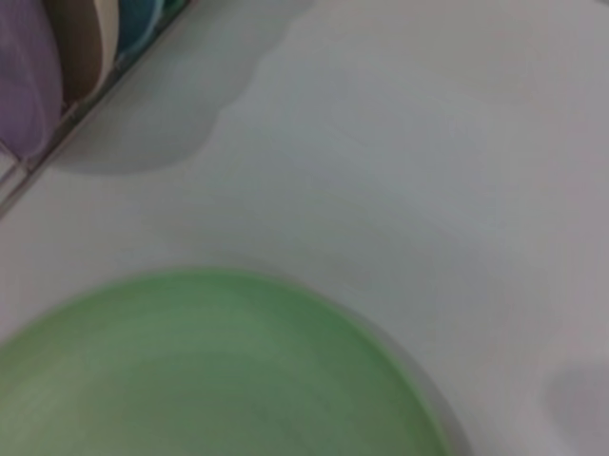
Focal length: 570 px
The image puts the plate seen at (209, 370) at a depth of 24.8 cm.
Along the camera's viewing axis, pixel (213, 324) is 25.4 cm out.
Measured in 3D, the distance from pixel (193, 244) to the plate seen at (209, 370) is 6.2 cm.
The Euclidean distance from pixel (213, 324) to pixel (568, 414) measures 15.4 cm.
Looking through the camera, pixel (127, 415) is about 24.3 cm away.
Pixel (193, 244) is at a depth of 27.6 cm.
